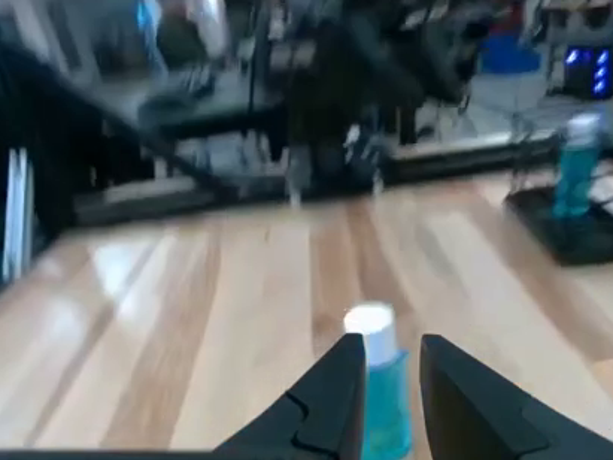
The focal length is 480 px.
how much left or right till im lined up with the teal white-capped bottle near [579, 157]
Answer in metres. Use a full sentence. The left-right offset of the teal white-capped bottle near [579, 157] with respect to the end effector is 0.203 metres to the right.
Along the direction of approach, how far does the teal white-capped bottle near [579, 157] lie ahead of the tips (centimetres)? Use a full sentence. Counting only the direction the gripper points, the teal white-capped bottle near [579, 157] is ahead of the jaw tips by 35.4 centimetres.
